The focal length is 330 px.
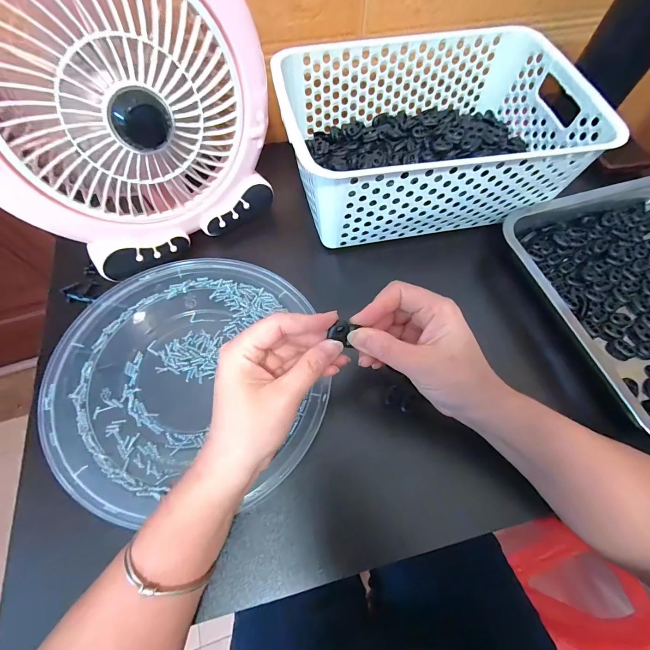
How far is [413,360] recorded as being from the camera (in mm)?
220

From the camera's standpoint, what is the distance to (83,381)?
0.29 metres

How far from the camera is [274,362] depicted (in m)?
0.24

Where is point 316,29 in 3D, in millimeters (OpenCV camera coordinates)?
(-10, -355, 392)

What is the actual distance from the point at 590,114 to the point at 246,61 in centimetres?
35.3

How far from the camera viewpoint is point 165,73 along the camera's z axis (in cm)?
25.7

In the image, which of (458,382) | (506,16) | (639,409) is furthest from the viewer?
(506,16)

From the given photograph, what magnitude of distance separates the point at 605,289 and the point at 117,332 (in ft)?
1.70

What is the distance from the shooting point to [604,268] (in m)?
0.37

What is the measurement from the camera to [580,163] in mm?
320

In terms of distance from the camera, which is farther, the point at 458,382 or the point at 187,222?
the point at 187,222

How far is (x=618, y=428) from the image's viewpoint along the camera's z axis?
31.1 cm

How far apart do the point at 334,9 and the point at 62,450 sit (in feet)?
1.75

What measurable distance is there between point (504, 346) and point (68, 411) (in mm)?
448

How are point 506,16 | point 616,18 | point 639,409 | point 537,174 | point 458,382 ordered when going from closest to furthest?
point 458,382 → point 639,409 → point 537,174 → point 616,18 → point 506,16

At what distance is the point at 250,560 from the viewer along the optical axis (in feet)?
0.88

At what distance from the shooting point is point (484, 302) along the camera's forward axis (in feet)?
1.32

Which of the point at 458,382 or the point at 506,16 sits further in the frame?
the point at 506,16

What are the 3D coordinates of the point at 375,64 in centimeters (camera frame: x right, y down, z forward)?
(6.1, -31.8, 39.7)

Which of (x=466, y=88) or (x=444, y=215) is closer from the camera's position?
(x=444, y=215)

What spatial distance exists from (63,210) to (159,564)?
11.42 inches

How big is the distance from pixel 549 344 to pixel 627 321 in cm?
9.3

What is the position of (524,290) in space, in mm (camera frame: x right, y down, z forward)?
(216, -38, 353)
